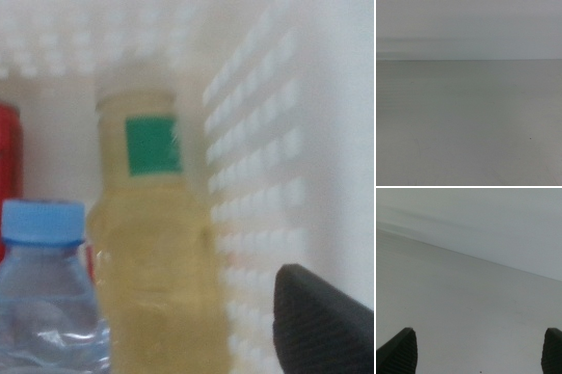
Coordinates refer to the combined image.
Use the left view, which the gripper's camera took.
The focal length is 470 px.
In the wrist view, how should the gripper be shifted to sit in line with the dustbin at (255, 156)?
right: 5.7 cm and up: 1.0 cm
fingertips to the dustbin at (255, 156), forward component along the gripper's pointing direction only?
9.9 cm
